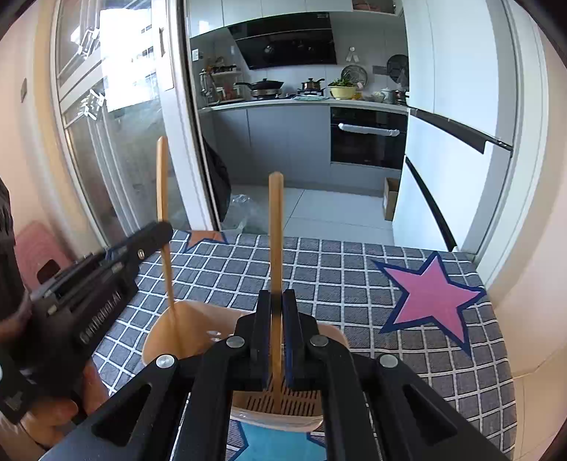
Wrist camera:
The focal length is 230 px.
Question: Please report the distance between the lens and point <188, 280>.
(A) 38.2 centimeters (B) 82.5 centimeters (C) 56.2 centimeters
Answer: A

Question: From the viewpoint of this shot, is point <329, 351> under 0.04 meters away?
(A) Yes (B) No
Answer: B

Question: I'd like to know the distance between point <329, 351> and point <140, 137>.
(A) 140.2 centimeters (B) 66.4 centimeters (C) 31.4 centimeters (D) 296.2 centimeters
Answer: B

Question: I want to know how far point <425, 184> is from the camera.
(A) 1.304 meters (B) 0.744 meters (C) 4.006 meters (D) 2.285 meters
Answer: B

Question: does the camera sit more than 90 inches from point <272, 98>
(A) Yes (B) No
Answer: B

